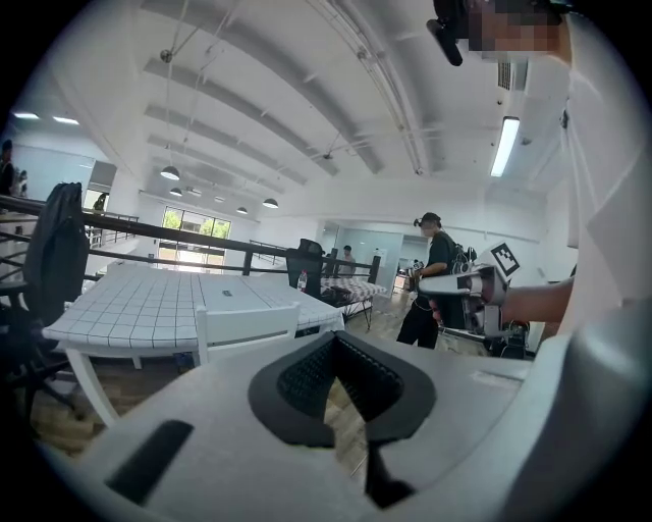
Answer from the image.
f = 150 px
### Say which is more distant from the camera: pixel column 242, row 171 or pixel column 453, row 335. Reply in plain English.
Of pixel column 242, row 171 and pixel column 453, row 335, the more remote from the camera is pixel column 242, row 171.

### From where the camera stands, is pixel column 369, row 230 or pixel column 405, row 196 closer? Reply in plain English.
Looking at pixel column 369, row 230 and pixel column 405, row 196, the camera sits closer to pixel column 405, row 196.

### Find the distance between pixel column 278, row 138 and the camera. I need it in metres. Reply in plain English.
From where the picture was taken, pixel column 278, row 138 is about 3.10 meters away.

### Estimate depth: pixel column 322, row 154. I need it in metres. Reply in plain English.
The camera is separated from pixel column 322, row 154 by 2.92 meters.

